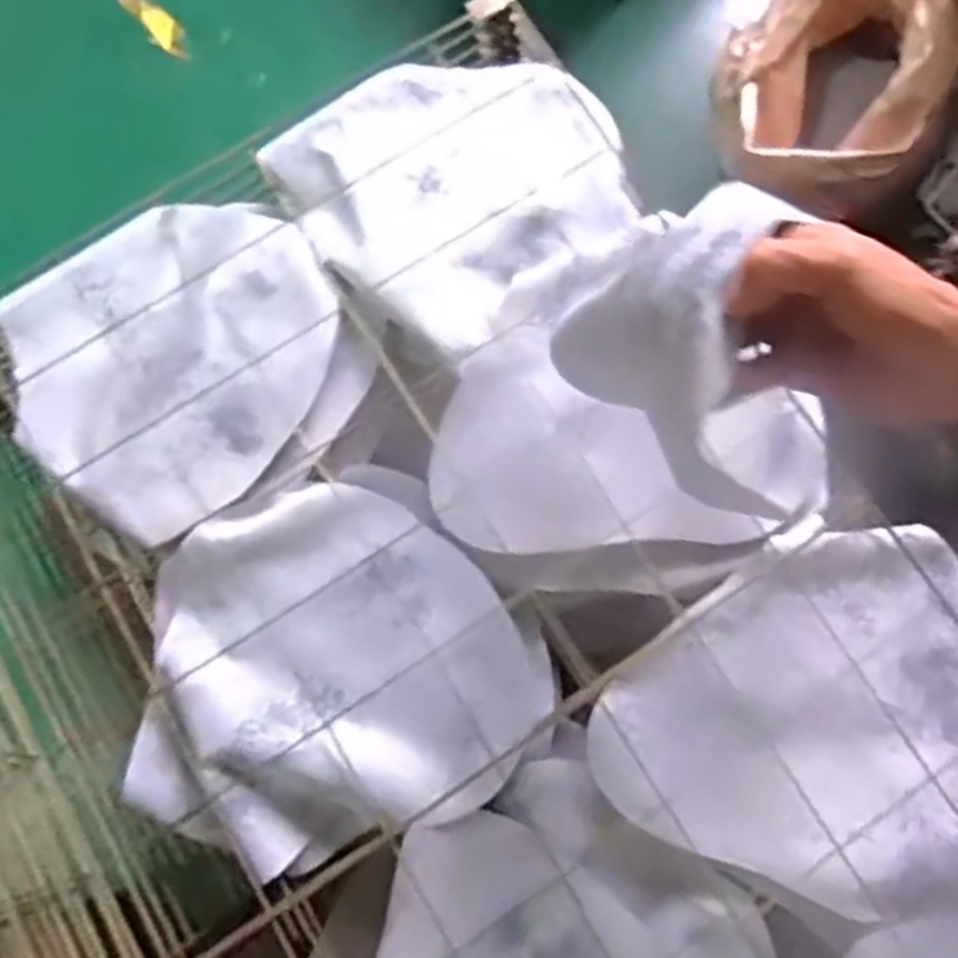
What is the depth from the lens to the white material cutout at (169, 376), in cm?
84.2
